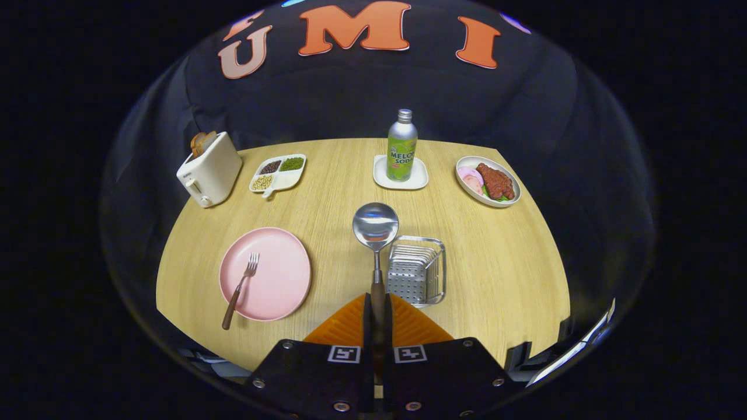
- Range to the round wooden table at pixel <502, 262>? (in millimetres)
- 311 millimetres.
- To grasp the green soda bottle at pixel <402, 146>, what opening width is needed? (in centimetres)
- 5.8 centimetres.
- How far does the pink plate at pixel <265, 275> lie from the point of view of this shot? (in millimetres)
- 299 millimetres.
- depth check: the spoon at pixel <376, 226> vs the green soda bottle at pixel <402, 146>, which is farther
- The green soda bottle.
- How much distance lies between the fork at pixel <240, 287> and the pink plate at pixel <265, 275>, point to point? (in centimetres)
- 6.0 centimetres.
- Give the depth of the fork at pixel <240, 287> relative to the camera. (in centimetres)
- 25.5 centimetres.
